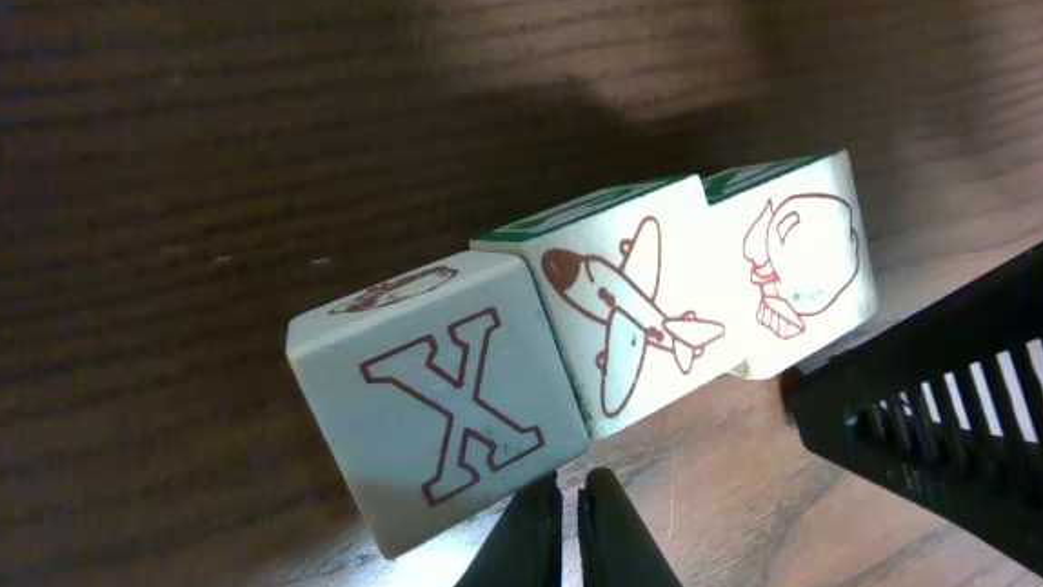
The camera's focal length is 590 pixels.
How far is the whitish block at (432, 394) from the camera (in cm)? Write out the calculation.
True span ≈ 3.0 cm
Edges: (330, 444), (551, 338)
Apparent span = sqrt((551 - 330)^2 + (444 - 338)^2) = 245 px
Depth = focal length * true span / apparent span = 590 * 3.0 / 245 = 7.2 cm
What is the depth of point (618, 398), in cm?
8.6
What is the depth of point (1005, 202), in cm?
16.9
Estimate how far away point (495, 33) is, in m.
0.104
